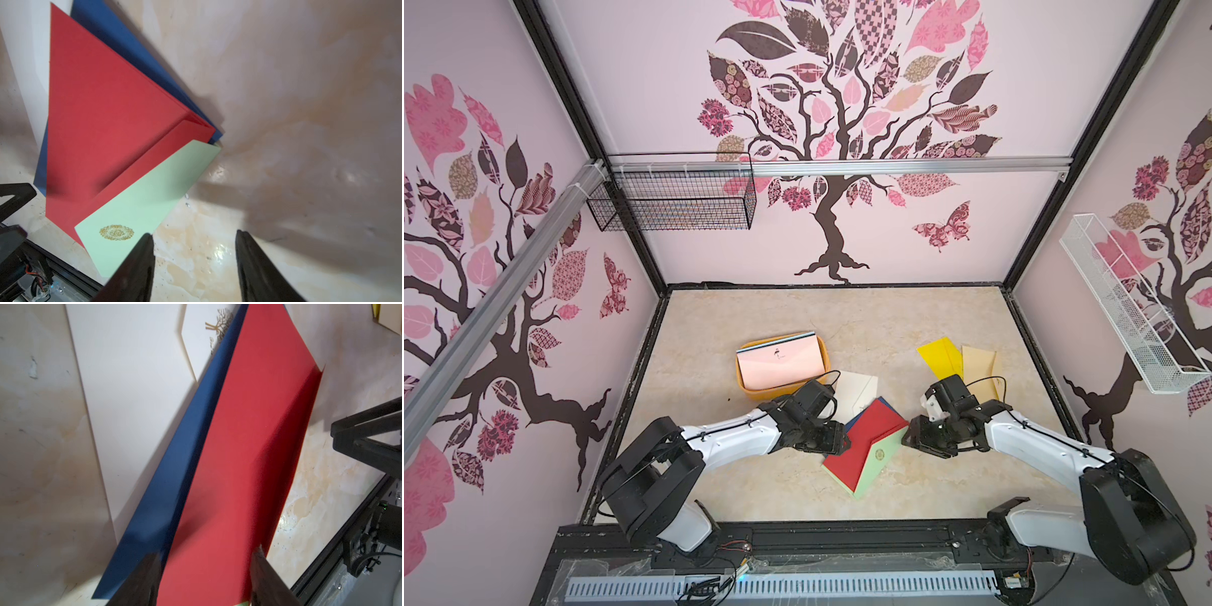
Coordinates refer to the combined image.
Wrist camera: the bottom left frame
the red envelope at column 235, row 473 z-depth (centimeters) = 13.6
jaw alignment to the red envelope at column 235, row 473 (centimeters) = right 2.5, up 1.9
